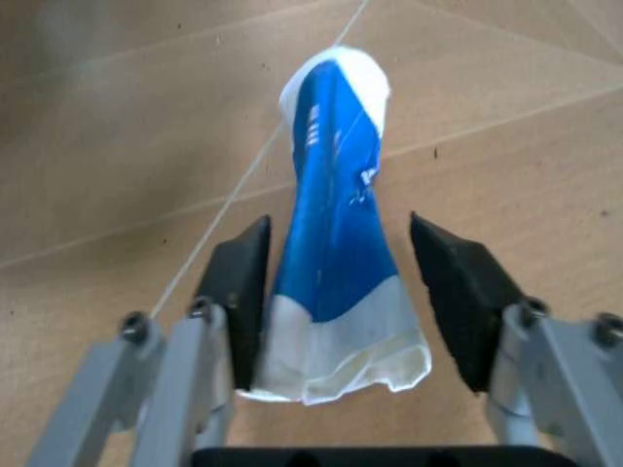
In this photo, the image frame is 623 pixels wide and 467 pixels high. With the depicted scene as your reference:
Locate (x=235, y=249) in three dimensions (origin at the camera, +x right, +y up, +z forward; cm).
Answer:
(-2.6, -0.4, 10.9)

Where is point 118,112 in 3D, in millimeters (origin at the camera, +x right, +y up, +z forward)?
(-145, 71, 236)

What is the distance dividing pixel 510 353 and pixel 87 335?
0.195 metres

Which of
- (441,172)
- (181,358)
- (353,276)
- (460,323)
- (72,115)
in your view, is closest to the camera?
(181,358)

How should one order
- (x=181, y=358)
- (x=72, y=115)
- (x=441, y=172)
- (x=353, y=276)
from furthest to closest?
1. (x=72, y=115)
2. (x=441, y=172)
3. (x=353, y=276)
4. (x=181, y=358)

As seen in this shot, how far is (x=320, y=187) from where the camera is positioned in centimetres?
13.4

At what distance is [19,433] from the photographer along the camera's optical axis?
0.493 feet

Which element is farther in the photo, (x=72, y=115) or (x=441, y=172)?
(x=72, y=115)

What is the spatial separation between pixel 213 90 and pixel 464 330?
0.696 feet

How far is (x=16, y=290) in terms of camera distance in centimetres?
18.2

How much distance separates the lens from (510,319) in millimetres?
81

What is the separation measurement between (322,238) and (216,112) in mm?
140

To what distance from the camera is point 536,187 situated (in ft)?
0.593

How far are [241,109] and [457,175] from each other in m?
0.149

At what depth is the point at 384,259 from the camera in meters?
0.129

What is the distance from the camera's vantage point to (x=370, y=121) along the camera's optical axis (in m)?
0.157

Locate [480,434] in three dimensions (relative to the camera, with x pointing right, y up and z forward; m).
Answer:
(0.075, -0.065, 0.134)

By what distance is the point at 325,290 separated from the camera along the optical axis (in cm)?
12.7

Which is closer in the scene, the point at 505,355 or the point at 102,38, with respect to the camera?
the point at 505,355

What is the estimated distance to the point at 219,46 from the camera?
0.257 meters

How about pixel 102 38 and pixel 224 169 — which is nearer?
pixel 224 169

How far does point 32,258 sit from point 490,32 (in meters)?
0.339

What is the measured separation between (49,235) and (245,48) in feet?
0.564
